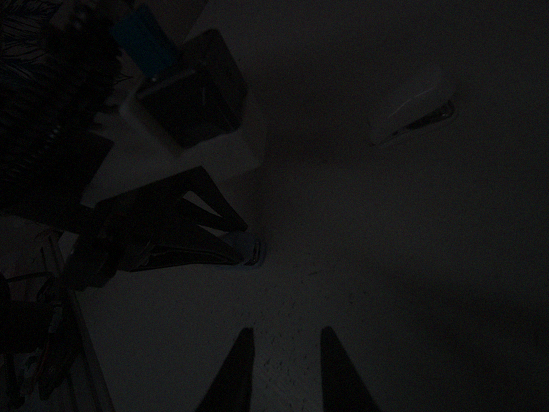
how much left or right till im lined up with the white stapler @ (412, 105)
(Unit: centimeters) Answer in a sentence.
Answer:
Relative to the jaws, the side-to-side position of the white stapler @ (412, 105) is 8.7 cm to the right.
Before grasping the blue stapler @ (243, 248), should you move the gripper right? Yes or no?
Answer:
No
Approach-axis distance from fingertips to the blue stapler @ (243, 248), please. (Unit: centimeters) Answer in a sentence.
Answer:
Measured along the approach axis, the fingertips are short of the blue stapler @ (243, 248) by 9.1 cm.
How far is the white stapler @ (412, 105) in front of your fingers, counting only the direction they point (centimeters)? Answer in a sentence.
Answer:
For the fingertips to be even with the white stapler @ (412, 105), the arm must advance 10.5 cm.
